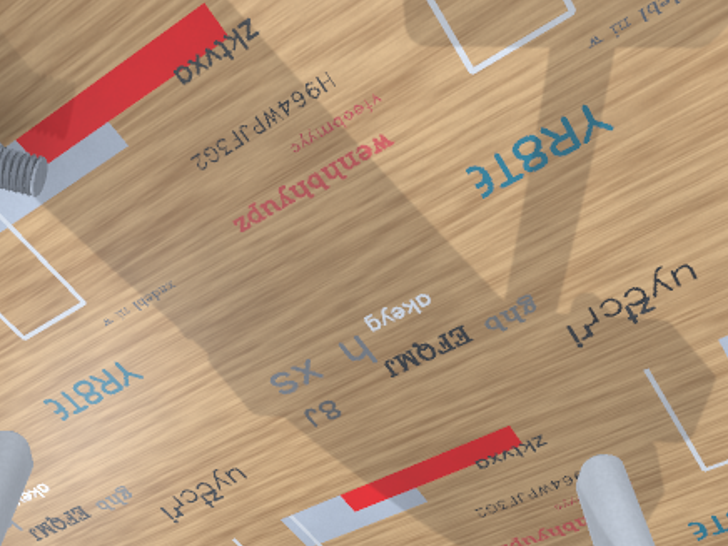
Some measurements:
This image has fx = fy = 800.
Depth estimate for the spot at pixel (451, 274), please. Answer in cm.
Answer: 24.9 centimetres
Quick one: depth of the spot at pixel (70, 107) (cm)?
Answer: 22.2 centimetres
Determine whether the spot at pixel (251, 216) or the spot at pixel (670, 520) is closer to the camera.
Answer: the spot at pixel (251, 216)
